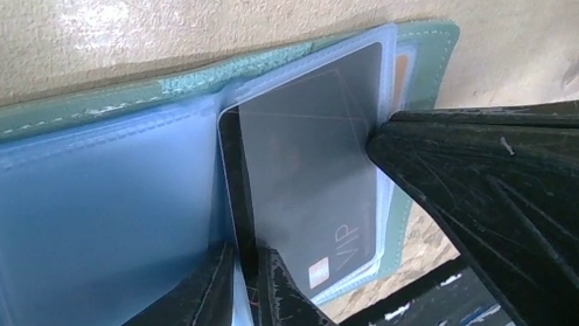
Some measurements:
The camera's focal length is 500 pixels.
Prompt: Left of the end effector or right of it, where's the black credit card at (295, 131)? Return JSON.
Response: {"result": "right"}

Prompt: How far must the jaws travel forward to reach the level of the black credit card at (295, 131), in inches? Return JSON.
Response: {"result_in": 0.9}

